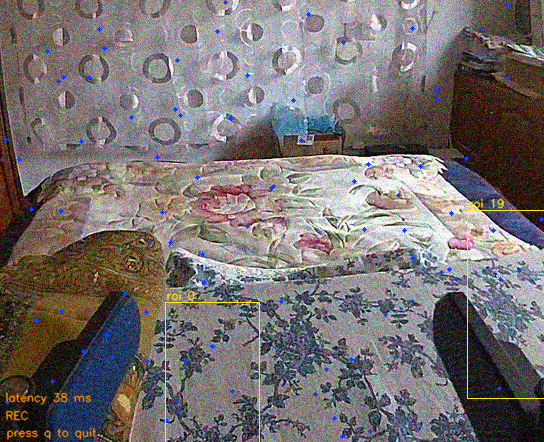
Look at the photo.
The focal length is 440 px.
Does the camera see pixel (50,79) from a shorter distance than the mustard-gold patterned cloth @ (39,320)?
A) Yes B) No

B)

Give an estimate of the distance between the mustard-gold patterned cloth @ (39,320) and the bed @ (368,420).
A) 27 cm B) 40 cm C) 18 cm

A)

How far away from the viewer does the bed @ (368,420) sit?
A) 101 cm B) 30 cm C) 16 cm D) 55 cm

B)

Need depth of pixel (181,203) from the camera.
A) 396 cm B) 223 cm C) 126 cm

C)

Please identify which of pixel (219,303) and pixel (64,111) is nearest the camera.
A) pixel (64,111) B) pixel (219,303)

B)

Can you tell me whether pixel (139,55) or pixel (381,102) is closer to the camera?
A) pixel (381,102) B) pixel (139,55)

B)

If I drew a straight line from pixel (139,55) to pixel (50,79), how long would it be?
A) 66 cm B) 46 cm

B)

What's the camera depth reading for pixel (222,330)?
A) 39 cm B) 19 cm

A)

